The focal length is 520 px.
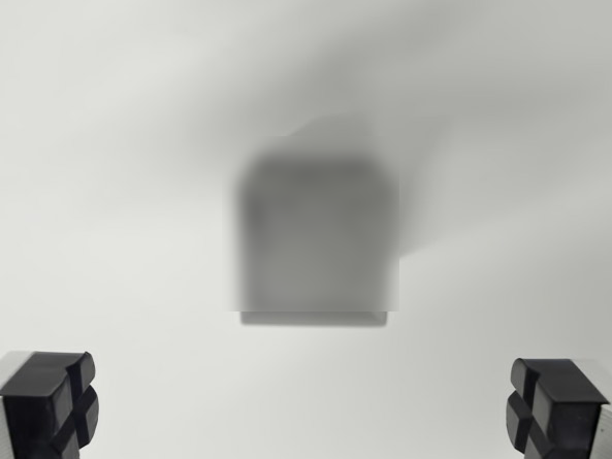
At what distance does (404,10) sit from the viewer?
0.208 meters

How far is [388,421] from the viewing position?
10.40 inches

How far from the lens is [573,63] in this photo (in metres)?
0.211

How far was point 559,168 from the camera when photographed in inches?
8.82

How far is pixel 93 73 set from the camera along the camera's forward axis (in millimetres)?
218

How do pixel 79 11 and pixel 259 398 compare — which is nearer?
pixel 79 11

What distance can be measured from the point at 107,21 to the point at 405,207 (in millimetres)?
145

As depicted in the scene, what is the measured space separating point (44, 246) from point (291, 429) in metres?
0.149

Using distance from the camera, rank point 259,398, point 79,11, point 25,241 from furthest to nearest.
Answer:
point 259,398 > point 25,241 > point 79,11

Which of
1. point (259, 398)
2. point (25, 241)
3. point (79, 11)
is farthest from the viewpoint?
point (259, 398)

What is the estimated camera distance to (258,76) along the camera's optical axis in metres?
0.217

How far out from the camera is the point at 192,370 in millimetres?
259

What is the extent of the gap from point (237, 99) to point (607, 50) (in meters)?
0.151

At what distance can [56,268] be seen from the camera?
0.245m

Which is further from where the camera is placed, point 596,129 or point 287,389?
point 287,389

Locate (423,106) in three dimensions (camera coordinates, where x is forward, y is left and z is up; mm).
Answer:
(218, -49, 51)

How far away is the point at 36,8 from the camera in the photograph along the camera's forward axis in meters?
0.211

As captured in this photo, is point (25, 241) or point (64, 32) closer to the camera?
point (64, 32)

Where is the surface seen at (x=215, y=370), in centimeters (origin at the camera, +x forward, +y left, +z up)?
(25.9, 4.5, -7.0)

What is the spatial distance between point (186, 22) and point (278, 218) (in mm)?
93

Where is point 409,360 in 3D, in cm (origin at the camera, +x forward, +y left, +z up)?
(25.4, -5.0, -6.4)

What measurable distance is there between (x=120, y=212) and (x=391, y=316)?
0.437 ft
